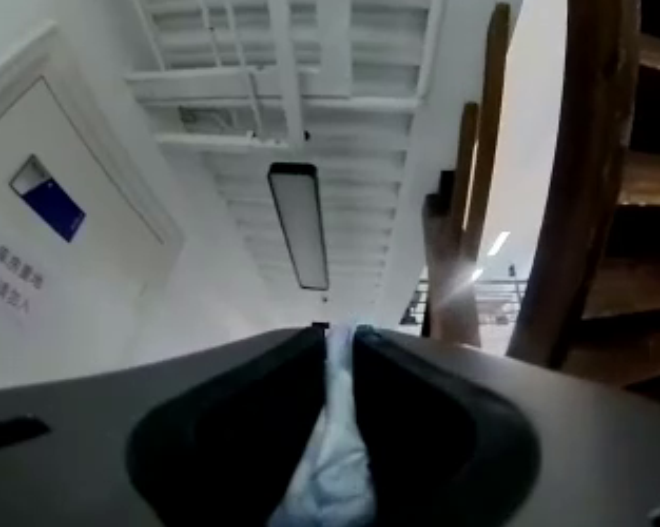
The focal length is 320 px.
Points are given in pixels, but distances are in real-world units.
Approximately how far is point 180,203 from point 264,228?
828 mm

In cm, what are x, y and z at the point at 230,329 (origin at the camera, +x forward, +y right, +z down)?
(236.3, -72.0, 50.2)

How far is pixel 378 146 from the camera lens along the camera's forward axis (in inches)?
58.19

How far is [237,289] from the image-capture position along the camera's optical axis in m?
2.419

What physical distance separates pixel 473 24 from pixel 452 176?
0.650 metres

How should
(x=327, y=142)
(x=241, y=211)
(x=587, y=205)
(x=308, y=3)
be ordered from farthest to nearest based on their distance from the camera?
(x=241, y=211), (x=327, y=142), (x=308, y=3), (x=587, y=205)

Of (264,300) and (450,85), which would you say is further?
(264,300)

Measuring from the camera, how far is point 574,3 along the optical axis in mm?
418

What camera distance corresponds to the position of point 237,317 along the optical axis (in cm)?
247.1

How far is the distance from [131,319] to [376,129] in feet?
4.451

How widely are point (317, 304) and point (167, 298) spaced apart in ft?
7.251

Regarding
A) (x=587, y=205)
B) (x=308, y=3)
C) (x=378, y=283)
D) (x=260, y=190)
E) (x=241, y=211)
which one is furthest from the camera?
(x=378, y=283)

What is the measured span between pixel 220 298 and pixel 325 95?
1.588 metres

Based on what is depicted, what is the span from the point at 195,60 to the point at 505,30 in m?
1.185

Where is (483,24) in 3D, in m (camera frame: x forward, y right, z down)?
(0.681, 0.449, -0.659)

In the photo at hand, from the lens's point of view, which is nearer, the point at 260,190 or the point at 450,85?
the point at 450,85

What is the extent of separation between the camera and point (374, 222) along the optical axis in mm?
2076

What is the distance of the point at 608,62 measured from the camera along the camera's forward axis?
0.384 metres

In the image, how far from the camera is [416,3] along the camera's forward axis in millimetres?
830

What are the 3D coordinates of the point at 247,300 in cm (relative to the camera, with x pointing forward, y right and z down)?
(267.3, -67.6, 31.7)

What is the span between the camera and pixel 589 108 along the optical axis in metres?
0.468

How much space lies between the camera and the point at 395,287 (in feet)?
8.639

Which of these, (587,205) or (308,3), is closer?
(587,205)
